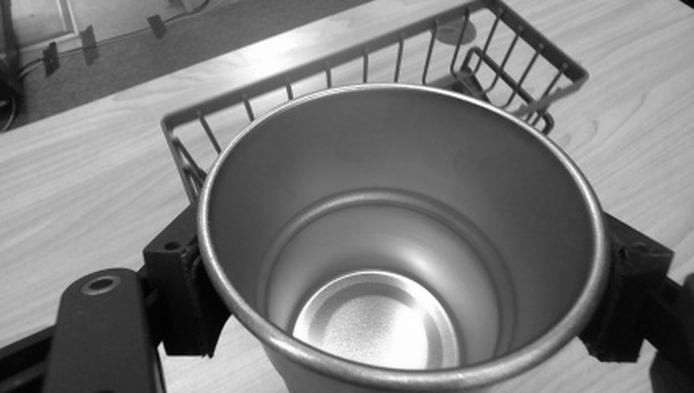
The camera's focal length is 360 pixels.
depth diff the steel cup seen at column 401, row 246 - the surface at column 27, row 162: -18 cm
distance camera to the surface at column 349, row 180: 11 cm
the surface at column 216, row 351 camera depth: 23 cm
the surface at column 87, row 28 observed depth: 136 cm
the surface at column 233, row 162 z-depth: 8 cm
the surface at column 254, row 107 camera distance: 33 cm
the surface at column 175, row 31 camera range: 134 cm
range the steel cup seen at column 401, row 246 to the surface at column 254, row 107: 25 cm
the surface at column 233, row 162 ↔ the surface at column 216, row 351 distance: 20 cm
